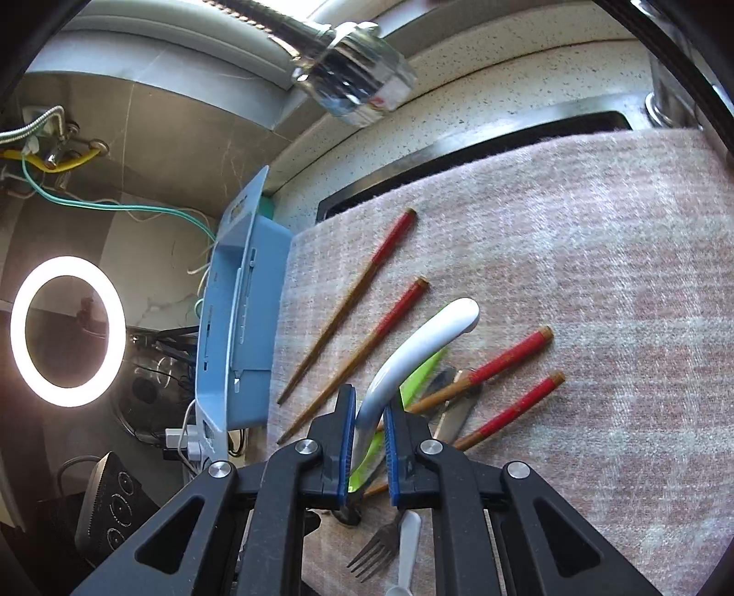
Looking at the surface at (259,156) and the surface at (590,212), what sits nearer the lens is the surface at (590,212).
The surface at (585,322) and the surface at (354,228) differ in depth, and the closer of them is the surface at (585,322).
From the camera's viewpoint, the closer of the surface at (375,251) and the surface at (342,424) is the surface at (342,424).
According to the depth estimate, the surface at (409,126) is 255 millimetres from the camera.
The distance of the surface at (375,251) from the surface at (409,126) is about 168 millimetres.
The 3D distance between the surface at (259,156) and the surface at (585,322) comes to 481 millimetres.
